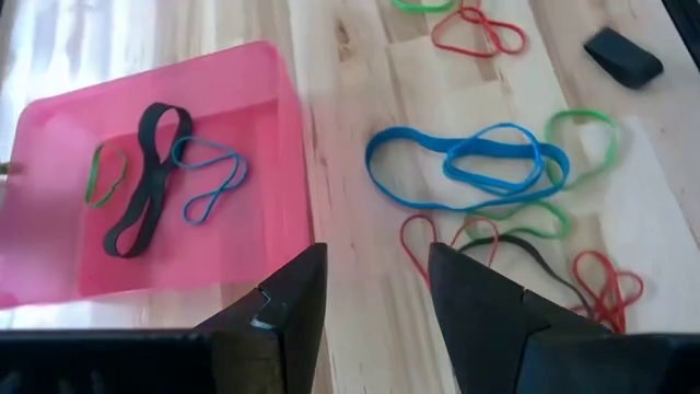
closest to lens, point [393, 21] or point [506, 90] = point [506, 90]
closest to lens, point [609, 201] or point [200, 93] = point [609, 201]
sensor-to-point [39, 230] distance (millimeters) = 316
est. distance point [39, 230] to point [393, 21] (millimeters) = 380
